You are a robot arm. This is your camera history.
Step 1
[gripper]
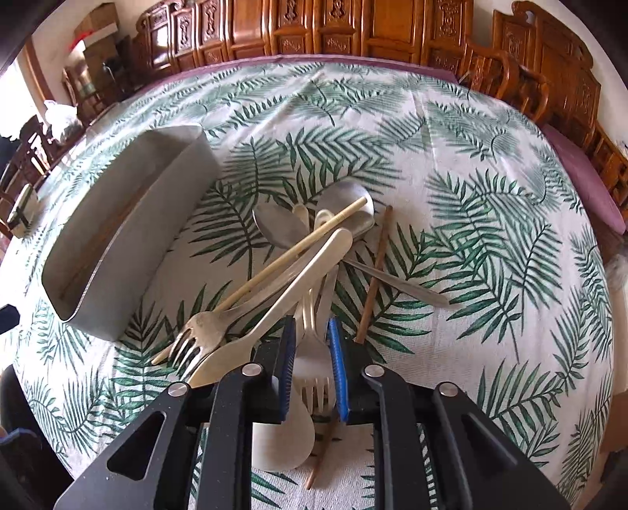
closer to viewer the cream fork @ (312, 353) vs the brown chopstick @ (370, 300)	The cream fork
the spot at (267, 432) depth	9.8 centimeters
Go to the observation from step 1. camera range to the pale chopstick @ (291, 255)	15.6 centimeters
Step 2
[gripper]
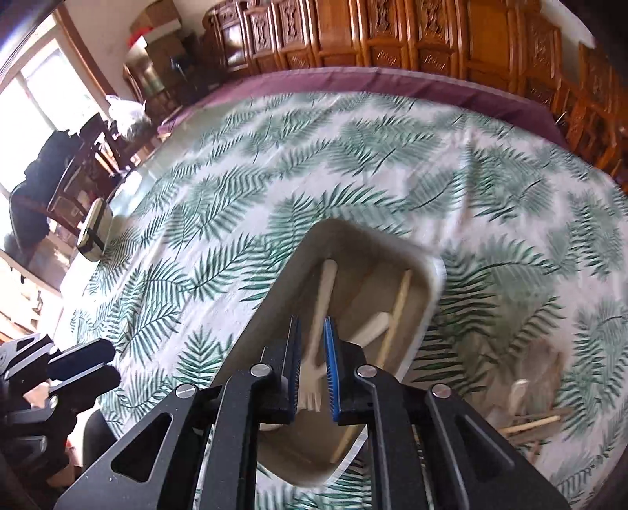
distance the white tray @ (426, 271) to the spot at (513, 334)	11.8 centimeters
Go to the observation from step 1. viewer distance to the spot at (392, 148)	22.3 centimeters
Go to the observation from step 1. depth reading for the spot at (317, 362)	12.6 centimeters
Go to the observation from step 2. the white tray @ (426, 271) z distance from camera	19.2 centimeters
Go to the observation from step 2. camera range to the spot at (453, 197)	25.4 centimeters
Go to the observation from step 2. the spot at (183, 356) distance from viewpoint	24.2 centimeters
